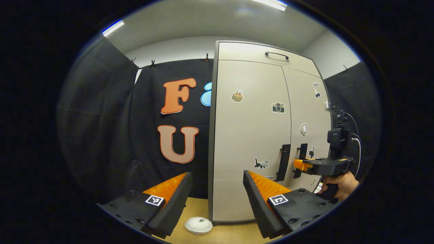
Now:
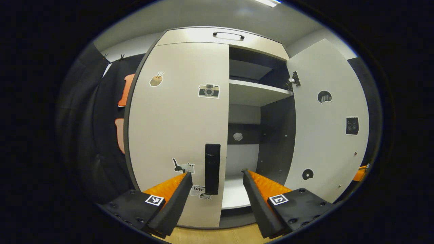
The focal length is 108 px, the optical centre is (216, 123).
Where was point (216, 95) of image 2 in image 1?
[283, 111]
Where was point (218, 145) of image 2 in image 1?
[289, 145]
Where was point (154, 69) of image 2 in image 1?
[231, 86]
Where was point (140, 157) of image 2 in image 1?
[226, 160]
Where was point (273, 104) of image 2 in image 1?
hidden
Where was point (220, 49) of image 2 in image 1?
[277, 72]
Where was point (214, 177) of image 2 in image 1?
[285, 167]
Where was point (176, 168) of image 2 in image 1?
[256, 165]
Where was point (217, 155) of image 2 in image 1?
[288, 151]
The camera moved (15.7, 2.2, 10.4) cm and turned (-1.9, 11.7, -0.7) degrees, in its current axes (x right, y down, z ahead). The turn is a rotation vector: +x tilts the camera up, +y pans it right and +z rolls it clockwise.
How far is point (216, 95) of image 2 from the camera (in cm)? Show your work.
Match in image 1: (283, 111)
Lens distortion: too large to triangulate
Estimated depth ≈ 24.7 cm
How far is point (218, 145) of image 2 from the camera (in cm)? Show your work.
Match in image 1: (289, 145)
Lens distortion: too large to triangulate
Estimated depth ≈ 20.4 cm
